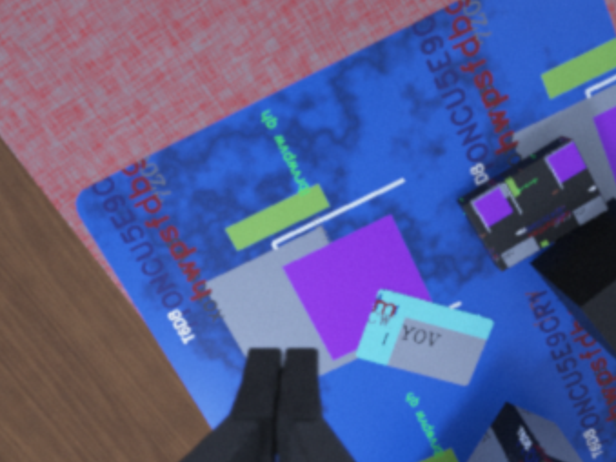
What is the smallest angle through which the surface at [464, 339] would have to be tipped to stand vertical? ~90°
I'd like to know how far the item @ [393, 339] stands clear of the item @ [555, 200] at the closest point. ~3.9 centimetres
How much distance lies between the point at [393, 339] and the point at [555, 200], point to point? ~14.4 centimetres
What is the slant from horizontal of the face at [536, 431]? ~90°
